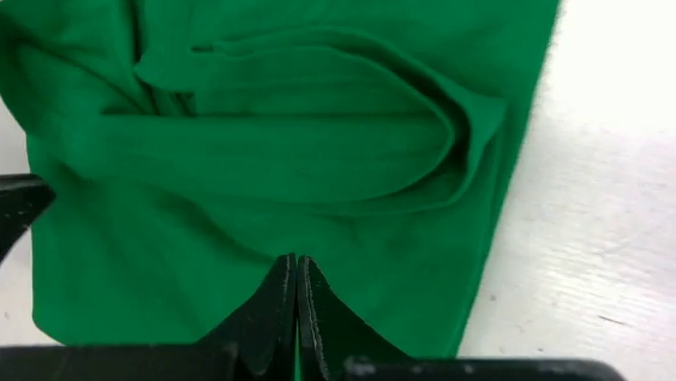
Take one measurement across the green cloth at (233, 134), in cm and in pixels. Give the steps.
Actual size ≈ 23.9 cm
Edges: (28, 134), (521, 134)
Size in pixels = 521 - 28 = 493 px
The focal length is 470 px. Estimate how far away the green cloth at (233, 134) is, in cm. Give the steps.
Depth = focal length * actual size / size in pixels = 470 * 23.9 / 493 = 22.8 cm
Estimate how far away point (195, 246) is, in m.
0.241
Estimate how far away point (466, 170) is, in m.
0.188
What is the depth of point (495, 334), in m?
0.220
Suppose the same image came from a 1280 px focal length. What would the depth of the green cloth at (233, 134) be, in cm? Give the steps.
Depth = focal length * actual size / size in pixels = 1280 * 23.9 / 493 = 62.1 cm
